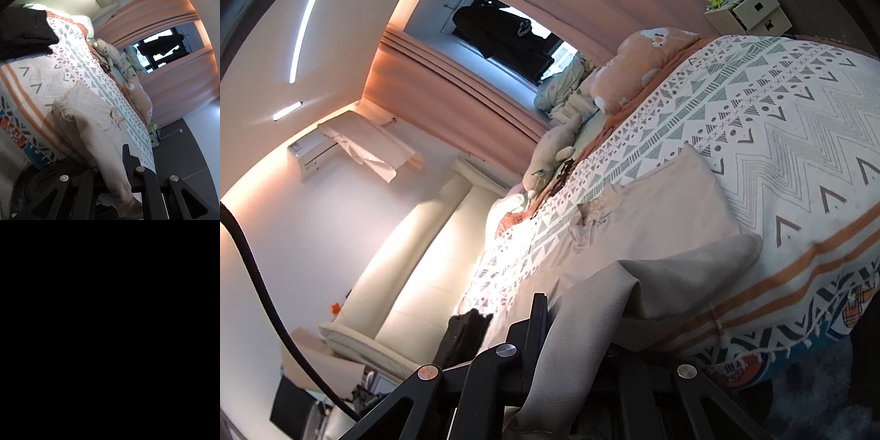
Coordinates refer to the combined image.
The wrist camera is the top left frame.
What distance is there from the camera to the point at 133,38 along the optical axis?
1484 mm

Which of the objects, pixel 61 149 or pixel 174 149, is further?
pixel 174 149

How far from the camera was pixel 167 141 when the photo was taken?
1.982 meters

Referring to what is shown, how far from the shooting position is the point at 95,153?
3.13 inches

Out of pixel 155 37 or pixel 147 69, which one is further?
pixel 147 69

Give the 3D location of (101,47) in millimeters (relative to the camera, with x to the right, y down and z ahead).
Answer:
(-118, -762, 1188)

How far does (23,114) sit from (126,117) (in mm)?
838

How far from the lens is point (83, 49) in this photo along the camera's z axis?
849mm

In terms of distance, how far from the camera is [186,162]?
1399 millimetres

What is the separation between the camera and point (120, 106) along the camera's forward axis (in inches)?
38.36

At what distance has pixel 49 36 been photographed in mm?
324

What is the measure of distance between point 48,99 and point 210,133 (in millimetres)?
2501

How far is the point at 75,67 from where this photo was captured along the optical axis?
60.3 cm

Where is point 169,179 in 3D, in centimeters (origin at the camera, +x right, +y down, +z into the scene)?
(4.2, 4.8, 5.8)

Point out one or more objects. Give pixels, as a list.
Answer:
- folded black garment (20, 30)

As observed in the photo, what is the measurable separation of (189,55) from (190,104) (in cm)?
108.0

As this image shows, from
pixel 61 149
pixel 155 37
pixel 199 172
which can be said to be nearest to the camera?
pixel 61 149

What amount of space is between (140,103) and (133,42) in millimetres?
1030
